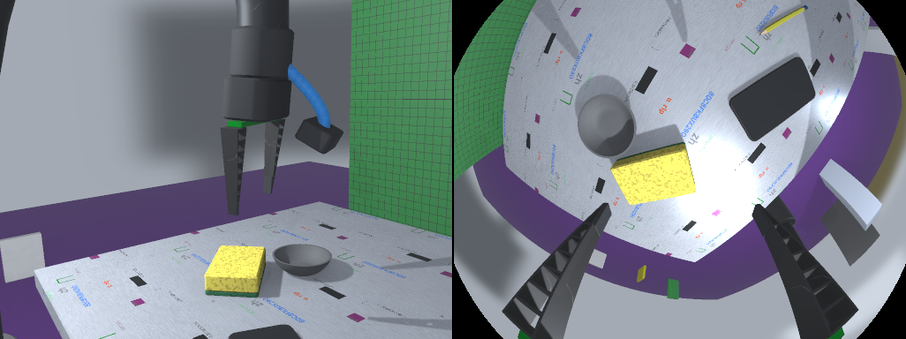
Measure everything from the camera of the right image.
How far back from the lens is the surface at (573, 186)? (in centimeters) 25.3 cm.
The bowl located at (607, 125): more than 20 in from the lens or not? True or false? False.
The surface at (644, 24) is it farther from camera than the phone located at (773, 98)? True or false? False.
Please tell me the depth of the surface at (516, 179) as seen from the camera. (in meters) 1.373 m.
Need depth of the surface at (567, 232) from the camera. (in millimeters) 1891 mm.
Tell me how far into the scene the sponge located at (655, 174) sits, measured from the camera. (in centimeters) 20.4 cm.
